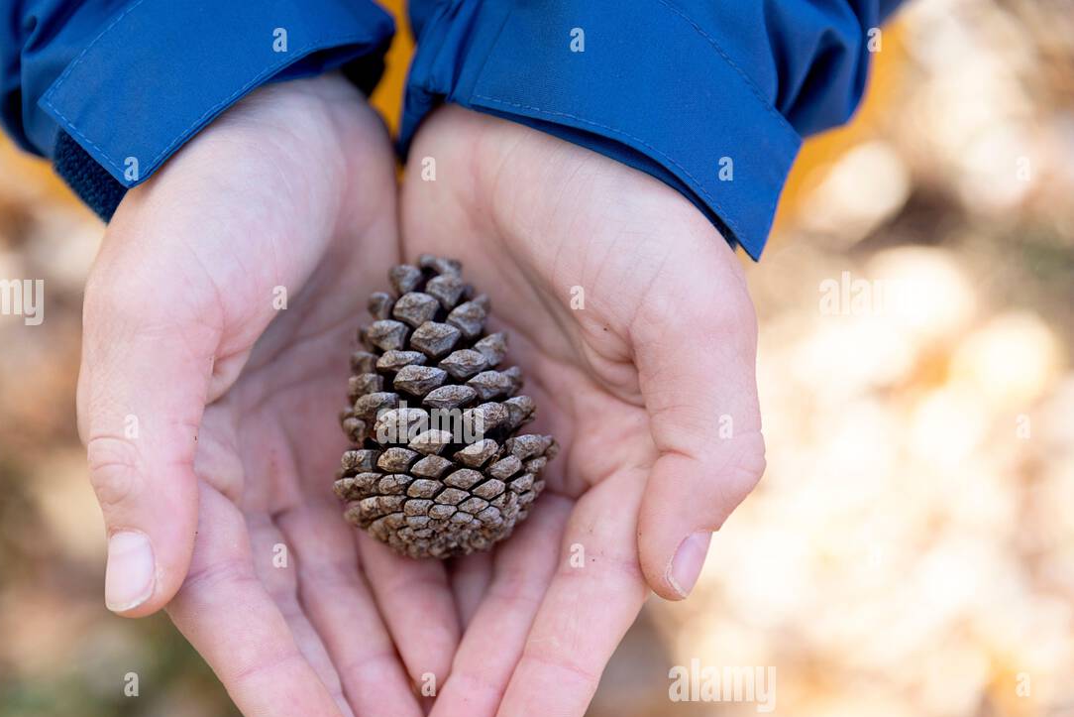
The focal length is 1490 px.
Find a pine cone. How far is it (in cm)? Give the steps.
Pixel: (438, 421)
Edges: (422, 254), (448, 556)
Span in pixels = sqrt((448 - 422)^2 + (556 - 254)^2) = 303 px
Actual span: about 6.4 cm
Depth = focal length * actual span / span in pixels = 1490 * 6.4 / 303 = 31.5 cm
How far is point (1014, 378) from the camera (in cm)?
42.0
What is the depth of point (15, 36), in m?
0.330
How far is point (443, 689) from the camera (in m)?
0.315
